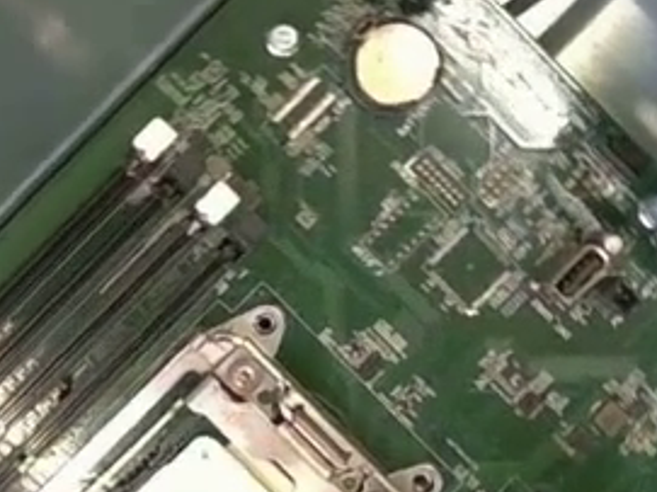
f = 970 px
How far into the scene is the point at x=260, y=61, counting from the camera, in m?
0.239 metres
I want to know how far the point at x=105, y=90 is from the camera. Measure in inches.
8.7 inches
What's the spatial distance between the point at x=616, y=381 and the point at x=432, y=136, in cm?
7.6 centimetres
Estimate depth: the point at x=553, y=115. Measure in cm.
24.7 centimetres
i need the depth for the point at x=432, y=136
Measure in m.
0.244 metres
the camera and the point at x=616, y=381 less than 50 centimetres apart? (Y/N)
Y
